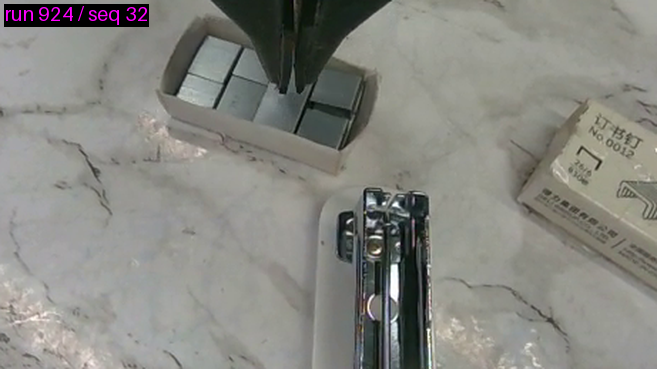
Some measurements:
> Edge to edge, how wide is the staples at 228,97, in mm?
11 mm.
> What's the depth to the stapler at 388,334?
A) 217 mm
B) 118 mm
B
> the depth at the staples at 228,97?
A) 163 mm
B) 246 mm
A
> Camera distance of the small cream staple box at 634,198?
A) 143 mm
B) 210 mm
A
